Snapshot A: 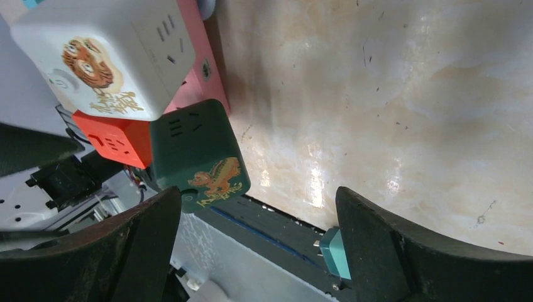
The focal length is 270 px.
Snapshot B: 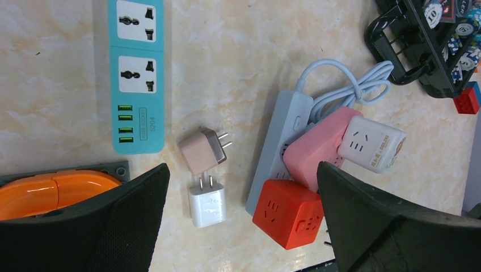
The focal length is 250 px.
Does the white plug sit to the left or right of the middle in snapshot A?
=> left
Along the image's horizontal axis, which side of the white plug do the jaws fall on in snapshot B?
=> left
